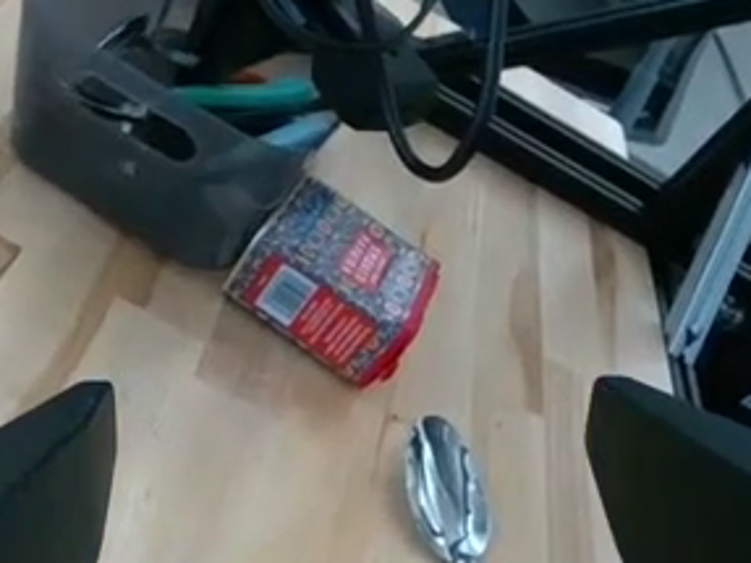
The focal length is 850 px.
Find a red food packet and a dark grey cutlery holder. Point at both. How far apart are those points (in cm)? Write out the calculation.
Red food packet: at (333, 278), depth ≈ 36.5 cm
Dark grey cutlery holder: at (121, 116), depth ≈ 34.4 cm
Gap across the image ≈ 10.9 cm
Depth gap = 36.5 − 34.4 = 2.1 cm
Straight-line distance = √(gap across the image² + depth gap²) = √(10.9² + 2.1²) = 11.1 cm
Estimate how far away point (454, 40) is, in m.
0.57
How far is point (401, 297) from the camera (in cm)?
37.4
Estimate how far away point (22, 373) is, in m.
0.32
